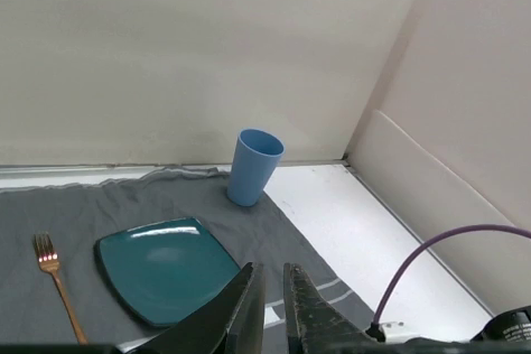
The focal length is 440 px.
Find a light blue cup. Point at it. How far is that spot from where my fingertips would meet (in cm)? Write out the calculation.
Where the fingertips would meet: pixel (271, 270), depth ≈ 14.9 cm
Light blue cup: pixel (259, 149), depth ≈ 81.6 cm
Ahead = object depth - fingertip depth = 81.6 - 14.9 = 66.7 cm
Right of the fingertips ≈ -4.9 cm
Down from the fingertips ≈ -15.2 cm
Straight-line distance = √(ahead² + right² + down²) = √(66.7² + (-4.9)² + (-15.2)²) = 68.6 cm
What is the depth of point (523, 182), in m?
0.83
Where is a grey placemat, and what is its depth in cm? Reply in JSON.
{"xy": [8, 300], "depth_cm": 51.1}
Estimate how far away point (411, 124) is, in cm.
101.9
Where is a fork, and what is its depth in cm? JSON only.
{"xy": [45, 250], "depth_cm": 57.9}
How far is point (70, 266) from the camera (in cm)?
57.7
